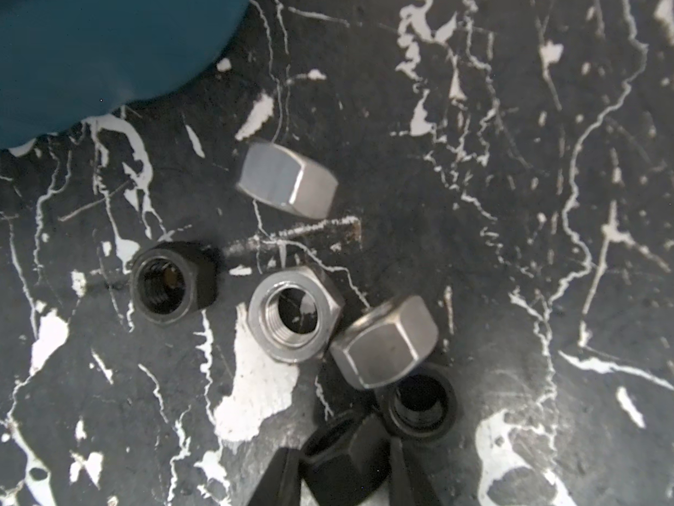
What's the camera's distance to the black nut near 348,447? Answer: It's 8.7 cm away.
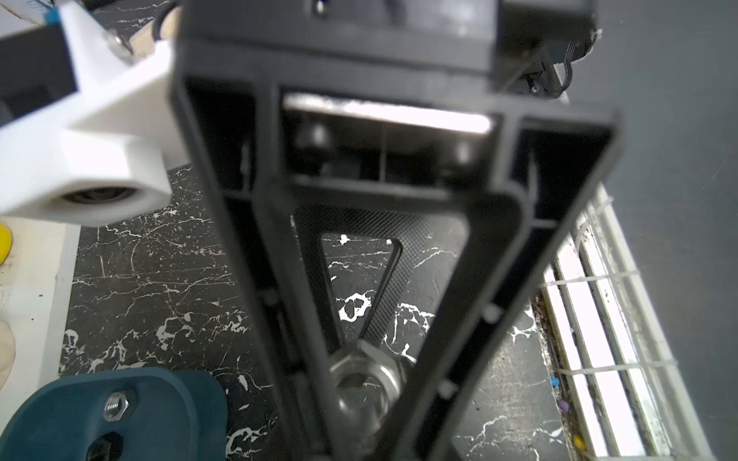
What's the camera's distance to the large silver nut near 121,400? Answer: It's 24.9 cm away.
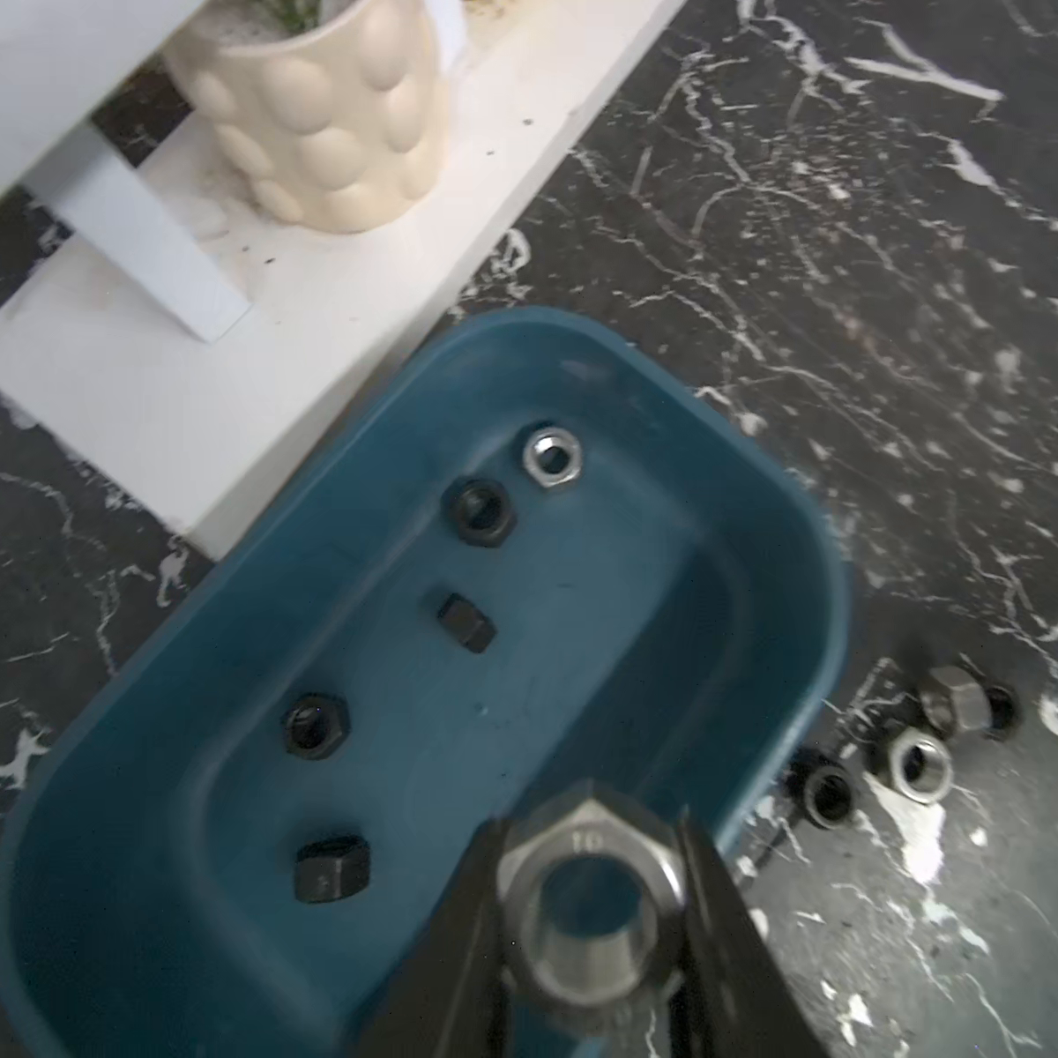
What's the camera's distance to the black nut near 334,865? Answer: It's 20.3 cm away.
